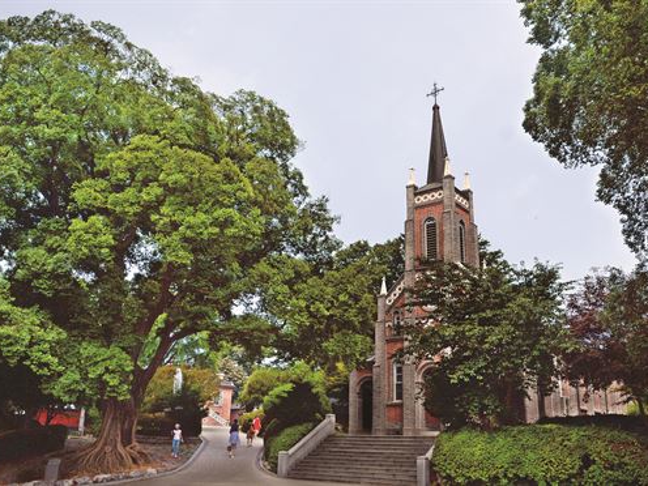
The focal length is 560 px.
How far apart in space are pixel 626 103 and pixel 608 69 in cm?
75

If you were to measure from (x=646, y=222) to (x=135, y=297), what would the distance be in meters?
15.0

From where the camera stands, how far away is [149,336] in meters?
20.4

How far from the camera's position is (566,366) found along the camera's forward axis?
16.7 metres

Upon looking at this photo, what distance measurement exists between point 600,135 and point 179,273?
40.3 feet

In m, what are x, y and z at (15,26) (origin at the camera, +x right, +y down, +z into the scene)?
(-10.08, -7.06, 18.57)

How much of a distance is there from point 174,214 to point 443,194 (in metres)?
18.7

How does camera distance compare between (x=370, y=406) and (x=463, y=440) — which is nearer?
(x=463, y=440)

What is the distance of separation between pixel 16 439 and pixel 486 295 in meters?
16.7

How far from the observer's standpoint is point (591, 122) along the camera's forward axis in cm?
1261

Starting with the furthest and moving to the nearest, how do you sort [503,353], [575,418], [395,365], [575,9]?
[395,365], [575,418], [503,353], [575,9]

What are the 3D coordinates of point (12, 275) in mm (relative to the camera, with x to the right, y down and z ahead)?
(-9614, 989, 17576)

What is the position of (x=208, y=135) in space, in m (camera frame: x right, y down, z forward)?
(-3.77, -3.52, 18.43)

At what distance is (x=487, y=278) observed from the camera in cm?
1639

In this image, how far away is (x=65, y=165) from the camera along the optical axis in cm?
1740

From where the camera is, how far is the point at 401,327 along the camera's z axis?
17.4 meters

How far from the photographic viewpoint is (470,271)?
17.7 m

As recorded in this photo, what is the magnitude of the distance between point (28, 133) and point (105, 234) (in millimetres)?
3774

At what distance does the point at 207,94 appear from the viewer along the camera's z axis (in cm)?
2009

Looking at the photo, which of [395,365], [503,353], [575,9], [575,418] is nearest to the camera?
[575,9]

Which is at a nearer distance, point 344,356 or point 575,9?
point 575,9

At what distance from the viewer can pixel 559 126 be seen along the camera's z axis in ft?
49.9

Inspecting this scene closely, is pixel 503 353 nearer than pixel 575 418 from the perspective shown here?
Yes
